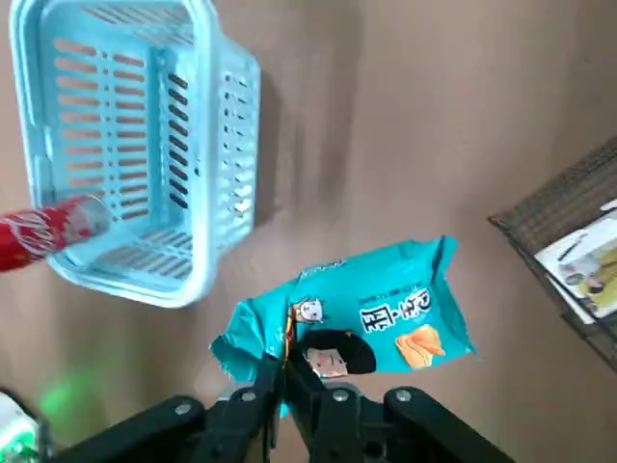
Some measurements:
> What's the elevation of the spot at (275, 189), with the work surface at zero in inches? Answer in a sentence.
Measured up from the work surface, the spot at (275, 189) is at 0.0 inches.
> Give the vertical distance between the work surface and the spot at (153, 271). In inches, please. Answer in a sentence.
Relative to the work surface, the height of the spot at (153, 271) is 4.3 inches.
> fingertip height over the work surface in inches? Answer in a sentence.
The fingertips are 15.4 inches off the work surface.
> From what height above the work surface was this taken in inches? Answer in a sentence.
The lens's height over the work surface is 20.6 inches.
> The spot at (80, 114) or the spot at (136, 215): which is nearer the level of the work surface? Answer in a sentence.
Of the spot at (80, 114) and the spot at (136, 215), the spot at (136, 215) is lower.
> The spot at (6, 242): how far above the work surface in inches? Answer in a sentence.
Measured up from the work surface, the spot at (6, 242) is at 9.5 inches.
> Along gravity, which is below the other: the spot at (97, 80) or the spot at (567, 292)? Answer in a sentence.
The one that's lower is the spot at (567, 292).
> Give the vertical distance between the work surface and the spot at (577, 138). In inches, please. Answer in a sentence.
Measured up from the work surface, the spot at (577, 138) is at 0.0 inches.
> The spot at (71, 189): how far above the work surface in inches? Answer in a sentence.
Relative to the work surface, the height of the spot at (71, 189) is 5.5 inches.
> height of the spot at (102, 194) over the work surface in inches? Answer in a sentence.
Relative to the work surface, the height of the spot at (102, 194) is 3.6 inches.
